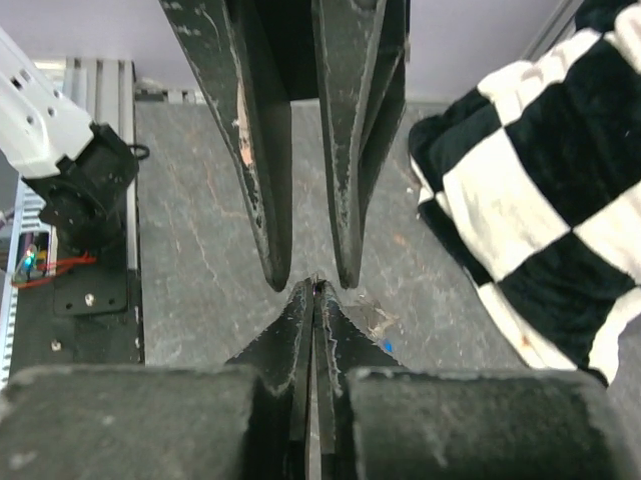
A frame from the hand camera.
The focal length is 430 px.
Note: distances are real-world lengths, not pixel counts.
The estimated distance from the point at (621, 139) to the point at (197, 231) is 0.477 m.
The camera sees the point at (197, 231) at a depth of 0.529 m.
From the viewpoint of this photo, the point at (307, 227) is 0.572 m away.
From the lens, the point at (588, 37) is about 0.499 m away.
